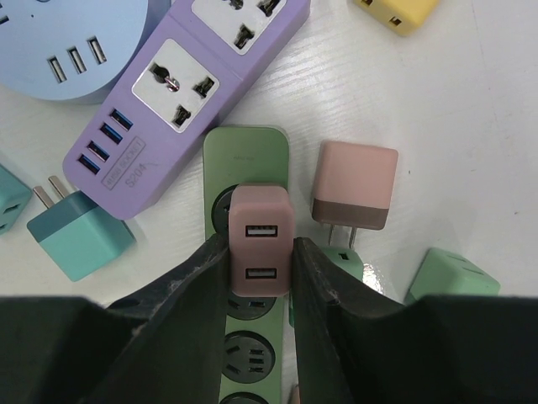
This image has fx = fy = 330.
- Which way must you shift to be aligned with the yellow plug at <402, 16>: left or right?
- right
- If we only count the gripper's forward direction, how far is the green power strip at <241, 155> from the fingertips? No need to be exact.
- 0.05 metres
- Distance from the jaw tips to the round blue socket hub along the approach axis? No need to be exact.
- 0.08 metres
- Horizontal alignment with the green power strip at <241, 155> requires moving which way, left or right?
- left
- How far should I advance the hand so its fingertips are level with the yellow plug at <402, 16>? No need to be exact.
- 0.09 metres
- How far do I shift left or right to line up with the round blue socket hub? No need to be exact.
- left: 0.10 metres
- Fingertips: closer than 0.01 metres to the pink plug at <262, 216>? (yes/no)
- no
